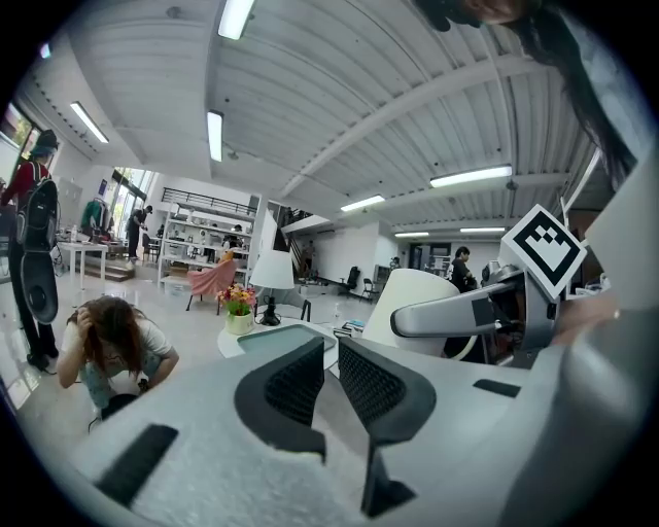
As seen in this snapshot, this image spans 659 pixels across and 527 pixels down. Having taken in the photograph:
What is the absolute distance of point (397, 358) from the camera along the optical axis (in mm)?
72

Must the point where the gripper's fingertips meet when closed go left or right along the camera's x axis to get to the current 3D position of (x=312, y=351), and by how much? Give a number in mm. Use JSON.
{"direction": "left", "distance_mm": 19}

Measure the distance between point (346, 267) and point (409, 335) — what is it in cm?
565.9

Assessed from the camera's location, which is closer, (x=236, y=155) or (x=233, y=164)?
(x=236, y=155)

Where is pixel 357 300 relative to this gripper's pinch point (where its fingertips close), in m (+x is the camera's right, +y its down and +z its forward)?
(0.931, 1.213, 5.023)

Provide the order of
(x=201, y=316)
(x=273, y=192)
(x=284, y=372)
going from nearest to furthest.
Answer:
1. (x=284, y=372)
2. (x=201, y=316)
3. (x=273, y=192)

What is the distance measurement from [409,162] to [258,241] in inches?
141.81

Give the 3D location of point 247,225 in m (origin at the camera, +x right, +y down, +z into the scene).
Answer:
(-2.239, -1.002, 3.897)

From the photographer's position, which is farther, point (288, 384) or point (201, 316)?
point (201, 316)

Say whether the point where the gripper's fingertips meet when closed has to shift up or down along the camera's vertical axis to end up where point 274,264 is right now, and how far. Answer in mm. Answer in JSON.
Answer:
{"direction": "up", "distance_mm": 47}

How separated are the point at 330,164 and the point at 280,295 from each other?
2.520 m

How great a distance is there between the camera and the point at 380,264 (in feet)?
17.327

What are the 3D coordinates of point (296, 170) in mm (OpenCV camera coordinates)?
(-699, -1908, 2902)

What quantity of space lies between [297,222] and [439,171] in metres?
4.997

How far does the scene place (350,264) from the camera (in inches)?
223.02

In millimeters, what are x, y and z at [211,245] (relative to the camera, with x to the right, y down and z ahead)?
(-2597, -378, 2934)

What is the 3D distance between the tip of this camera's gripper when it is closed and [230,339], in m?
0.574

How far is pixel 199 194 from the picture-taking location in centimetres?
324.7

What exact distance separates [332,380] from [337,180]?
348.8 centimetres

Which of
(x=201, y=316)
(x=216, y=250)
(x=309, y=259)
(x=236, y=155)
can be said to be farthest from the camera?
(x=309, y=259)

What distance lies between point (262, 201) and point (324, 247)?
3130 millimetres

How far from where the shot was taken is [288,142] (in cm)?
214.8

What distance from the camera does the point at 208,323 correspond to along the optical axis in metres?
1.674

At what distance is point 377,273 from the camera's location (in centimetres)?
523.5

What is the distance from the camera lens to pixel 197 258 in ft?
9.541

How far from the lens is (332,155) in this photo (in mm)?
2225

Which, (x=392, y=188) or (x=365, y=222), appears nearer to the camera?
(x=392, y=188)
